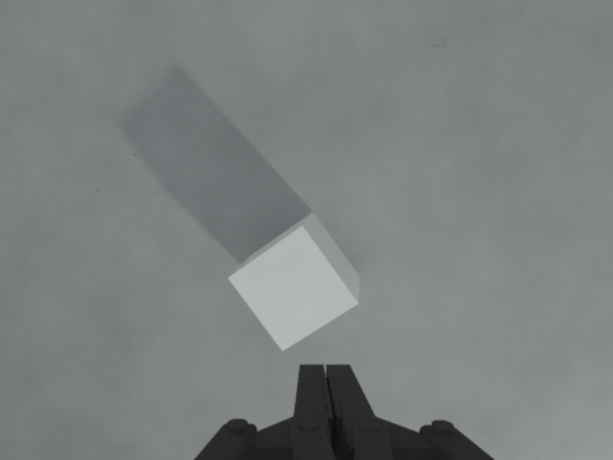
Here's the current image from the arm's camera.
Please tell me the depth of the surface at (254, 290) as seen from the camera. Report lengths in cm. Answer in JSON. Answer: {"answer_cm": 21.8}
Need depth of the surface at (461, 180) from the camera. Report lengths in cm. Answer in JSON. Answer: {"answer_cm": 24.0}
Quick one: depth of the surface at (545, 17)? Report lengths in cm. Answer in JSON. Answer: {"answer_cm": 22.3}
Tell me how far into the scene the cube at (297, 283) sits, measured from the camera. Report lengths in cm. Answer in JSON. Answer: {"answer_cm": 21.5}
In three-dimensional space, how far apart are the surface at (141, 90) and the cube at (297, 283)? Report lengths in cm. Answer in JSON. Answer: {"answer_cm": 13.7}
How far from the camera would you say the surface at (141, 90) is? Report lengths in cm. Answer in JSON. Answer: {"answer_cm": 25.2}
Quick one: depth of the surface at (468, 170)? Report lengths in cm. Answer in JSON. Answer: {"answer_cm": 23.9}
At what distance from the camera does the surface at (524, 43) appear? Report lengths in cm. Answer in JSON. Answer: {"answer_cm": 22.6}
